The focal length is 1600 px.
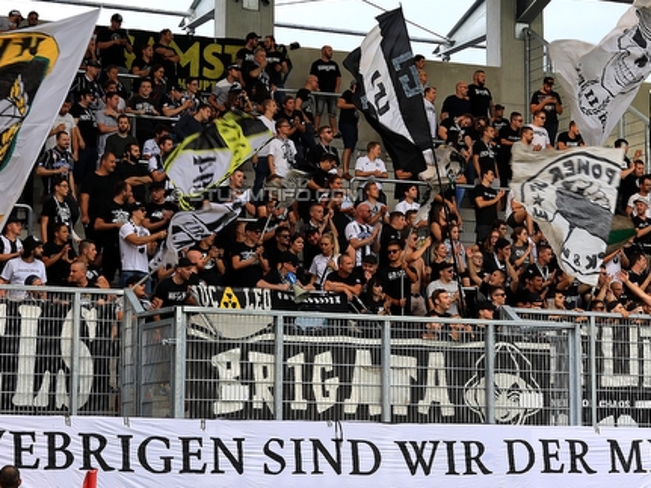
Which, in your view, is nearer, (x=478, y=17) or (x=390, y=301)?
(x=390, y=301)

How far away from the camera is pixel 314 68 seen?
2762cm

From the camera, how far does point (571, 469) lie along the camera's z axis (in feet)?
58.3

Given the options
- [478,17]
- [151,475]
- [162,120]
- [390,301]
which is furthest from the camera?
[478,17]

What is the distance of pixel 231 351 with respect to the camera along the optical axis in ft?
54.3

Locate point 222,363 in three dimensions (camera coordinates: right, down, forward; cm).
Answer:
(-106, 123, 1653)

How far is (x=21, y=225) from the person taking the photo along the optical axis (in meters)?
22.0

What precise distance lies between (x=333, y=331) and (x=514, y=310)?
278 centimetres

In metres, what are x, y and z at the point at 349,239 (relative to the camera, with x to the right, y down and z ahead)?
(0.34, -0.07, 22.75)

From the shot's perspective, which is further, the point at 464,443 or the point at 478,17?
the point at 478,17

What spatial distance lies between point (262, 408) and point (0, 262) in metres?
4.14

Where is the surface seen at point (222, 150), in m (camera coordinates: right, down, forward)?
(-1.36, -1.24, 21.16)

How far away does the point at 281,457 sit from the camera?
16.5m

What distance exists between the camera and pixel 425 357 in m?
17.6

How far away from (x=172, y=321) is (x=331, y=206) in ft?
22.0

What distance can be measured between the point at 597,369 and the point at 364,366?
3.08 metres

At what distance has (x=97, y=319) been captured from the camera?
53.8 ft

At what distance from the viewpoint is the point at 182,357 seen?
52.8 feet

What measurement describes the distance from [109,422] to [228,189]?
20.9 feet

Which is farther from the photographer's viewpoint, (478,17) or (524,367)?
(478,17)

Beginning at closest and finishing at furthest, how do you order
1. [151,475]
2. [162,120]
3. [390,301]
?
1. [151,475]
2. [390,301]
3. [162,120]

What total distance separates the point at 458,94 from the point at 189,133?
26.1ft

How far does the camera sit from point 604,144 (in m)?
26.7
